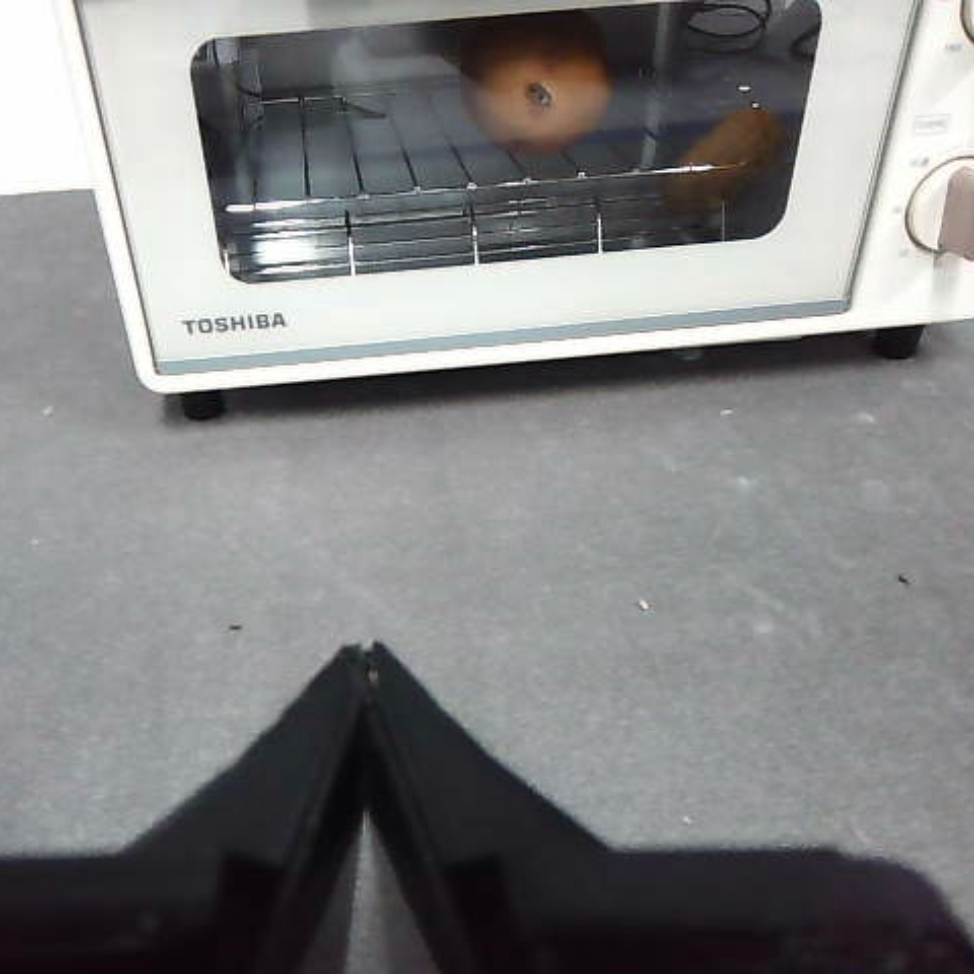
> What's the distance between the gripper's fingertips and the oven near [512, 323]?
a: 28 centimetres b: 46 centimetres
a
